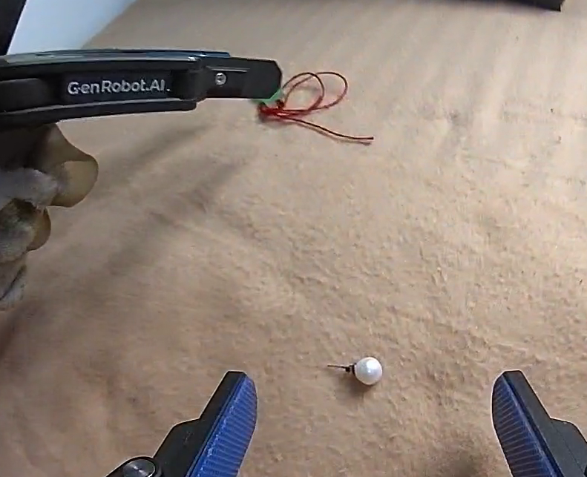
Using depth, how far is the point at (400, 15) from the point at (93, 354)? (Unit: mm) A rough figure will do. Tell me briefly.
It comes to 280 millimetres.
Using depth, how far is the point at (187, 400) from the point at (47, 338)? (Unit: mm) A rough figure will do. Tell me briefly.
It comes to 100 millimetres.
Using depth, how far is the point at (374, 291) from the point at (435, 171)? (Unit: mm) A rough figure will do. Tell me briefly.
It comes to 63 millimetres.
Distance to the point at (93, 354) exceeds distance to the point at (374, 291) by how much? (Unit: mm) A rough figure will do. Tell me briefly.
Close to 29 millimetres.
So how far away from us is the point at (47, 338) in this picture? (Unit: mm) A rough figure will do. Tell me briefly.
About 210 millimetres from the camera.
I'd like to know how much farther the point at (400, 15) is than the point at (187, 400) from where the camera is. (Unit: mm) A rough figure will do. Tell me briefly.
About 122 millimetres further away.
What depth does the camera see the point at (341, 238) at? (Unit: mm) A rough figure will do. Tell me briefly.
The point at (341, 238) sits about 183 millimetres away.
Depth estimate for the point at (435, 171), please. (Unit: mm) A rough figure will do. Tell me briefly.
The point at (435, 171) sits about 188 millimetres away.
